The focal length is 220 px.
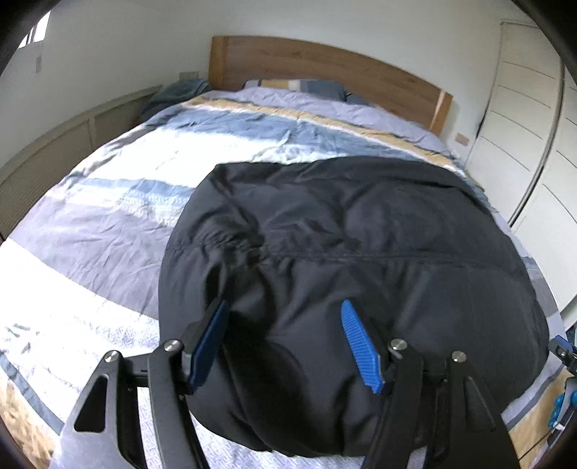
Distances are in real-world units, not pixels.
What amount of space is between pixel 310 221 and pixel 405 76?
174.2cm

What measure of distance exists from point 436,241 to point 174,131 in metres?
0.776

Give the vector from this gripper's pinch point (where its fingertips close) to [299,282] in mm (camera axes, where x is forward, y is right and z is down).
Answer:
(15, 10, -8)

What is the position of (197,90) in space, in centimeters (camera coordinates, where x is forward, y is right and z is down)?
(110.8, -56.6, -99.8)

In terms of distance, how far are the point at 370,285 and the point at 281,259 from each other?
0.066m

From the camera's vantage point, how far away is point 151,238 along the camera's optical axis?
280mm

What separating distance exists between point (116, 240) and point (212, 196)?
0.629 feet

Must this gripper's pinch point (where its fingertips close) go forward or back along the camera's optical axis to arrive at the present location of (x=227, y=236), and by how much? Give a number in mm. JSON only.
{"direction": "forward", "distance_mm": 40}

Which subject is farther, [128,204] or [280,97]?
[280,97]

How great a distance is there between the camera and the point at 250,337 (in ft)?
0.389

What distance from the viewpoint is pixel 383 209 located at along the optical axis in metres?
0.189

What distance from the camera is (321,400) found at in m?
0.095

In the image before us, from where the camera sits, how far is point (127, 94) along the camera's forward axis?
954mm

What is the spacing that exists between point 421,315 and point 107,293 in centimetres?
32.0

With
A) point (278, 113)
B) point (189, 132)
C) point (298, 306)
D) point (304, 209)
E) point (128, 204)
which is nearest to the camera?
point (298, 306)

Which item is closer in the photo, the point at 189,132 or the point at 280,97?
the point at 189,132

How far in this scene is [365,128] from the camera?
105.0cm

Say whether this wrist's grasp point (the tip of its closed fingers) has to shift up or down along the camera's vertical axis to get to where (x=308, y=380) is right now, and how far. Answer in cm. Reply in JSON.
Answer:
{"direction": "down", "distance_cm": 4.1}

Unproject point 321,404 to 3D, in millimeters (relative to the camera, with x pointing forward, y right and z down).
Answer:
(94, 20, 87)

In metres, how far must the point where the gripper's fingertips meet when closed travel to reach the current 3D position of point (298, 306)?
0.011

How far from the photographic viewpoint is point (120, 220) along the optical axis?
0.292 m

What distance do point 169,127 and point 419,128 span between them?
1.442 metres

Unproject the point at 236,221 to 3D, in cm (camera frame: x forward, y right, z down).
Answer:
(18.9, -4.1, -1.9)

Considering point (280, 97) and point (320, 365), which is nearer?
point (320, 365)

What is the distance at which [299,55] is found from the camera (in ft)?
3.639

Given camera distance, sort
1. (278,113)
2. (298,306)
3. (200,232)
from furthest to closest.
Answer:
(278,113)
(200,232)
(298,306)

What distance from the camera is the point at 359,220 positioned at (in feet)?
0.603
